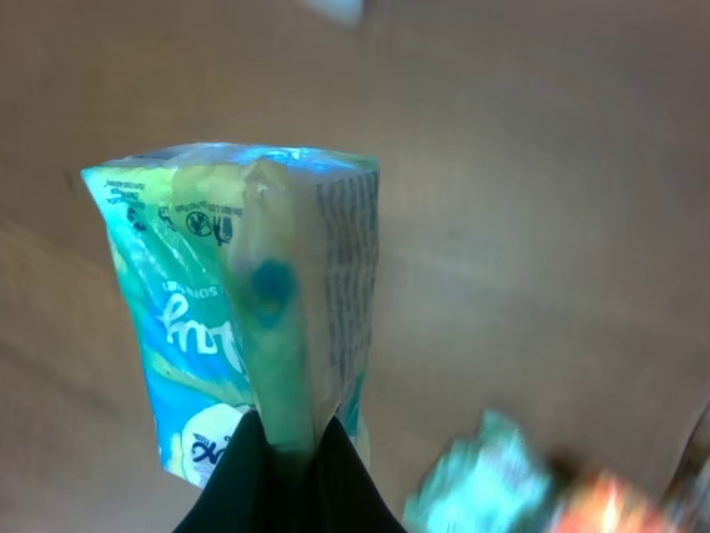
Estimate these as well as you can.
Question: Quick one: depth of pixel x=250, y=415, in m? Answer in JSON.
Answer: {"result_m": 0.088}

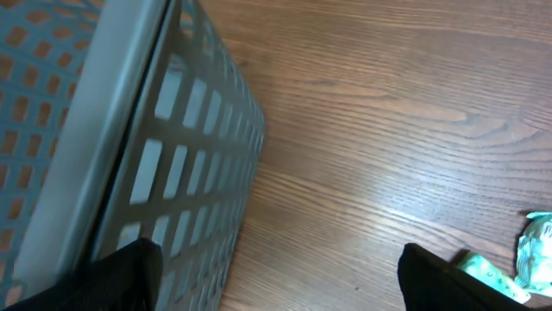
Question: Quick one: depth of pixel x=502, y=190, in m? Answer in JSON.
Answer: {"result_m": 0.285}

